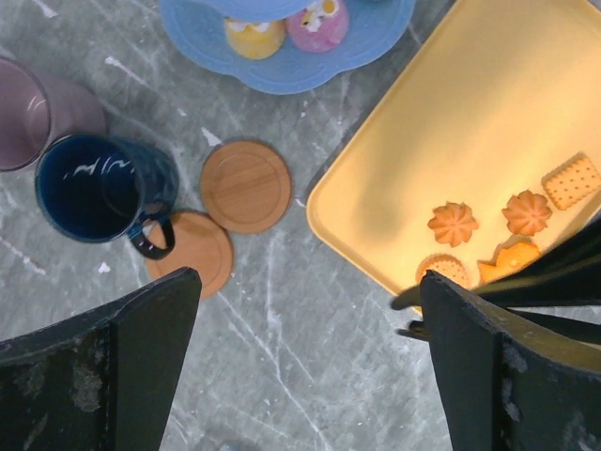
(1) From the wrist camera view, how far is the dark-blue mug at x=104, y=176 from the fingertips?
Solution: Roughly 13.0 inches.
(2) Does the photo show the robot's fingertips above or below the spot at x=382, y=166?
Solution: In the photo, the robot's fingertips are below the spot at x=382, y=166.
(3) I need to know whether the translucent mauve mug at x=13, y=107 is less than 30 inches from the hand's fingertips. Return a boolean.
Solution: True
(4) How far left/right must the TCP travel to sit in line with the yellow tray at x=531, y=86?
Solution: Estimate: 7.6 inches right.
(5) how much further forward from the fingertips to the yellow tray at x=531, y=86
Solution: About 10.0 inches along the axis.
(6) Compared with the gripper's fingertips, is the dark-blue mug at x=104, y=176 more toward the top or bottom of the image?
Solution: The dark-blue mug at x=104, y=176 is closer to the top edge than the gripper's fingertips.
